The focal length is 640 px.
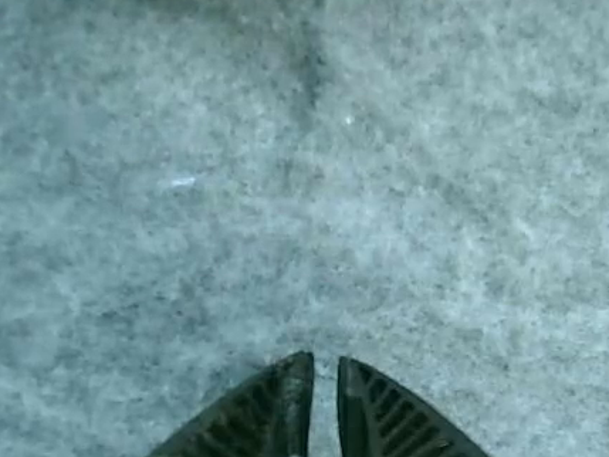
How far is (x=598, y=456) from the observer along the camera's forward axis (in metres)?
0.129

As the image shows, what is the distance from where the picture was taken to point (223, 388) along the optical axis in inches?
5.17

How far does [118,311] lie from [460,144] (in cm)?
8.0

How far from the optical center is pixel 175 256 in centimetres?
13.5

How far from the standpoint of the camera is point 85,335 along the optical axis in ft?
0.436

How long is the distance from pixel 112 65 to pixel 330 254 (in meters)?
0.061

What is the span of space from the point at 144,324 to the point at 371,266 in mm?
48

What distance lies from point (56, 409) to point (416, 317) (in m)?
0.074

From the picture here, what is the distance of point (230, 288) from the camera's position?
0.440ft

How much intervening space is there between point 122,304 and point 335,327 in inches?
1.70

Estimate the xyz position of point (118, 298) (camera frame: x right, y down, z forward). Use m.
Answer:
(-0.037, 0.014, 0.134)

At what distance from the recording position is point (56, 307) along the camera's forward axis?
134 millimetres

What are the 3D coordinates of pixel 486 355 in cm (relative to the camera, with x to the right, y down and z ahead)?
(3.9, 2.7, 13.2)

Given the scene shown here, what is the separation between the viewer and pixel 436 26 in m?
0.144

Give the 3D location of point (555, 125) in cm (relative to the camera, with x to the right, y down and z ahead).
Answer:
(5.6, -2.3, 14.0)

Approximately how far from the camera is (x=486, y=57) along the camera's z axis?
0.467ft

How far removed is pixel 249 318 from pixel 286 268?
13 mm

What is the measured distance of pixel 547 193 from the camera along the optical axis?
137 millimetres
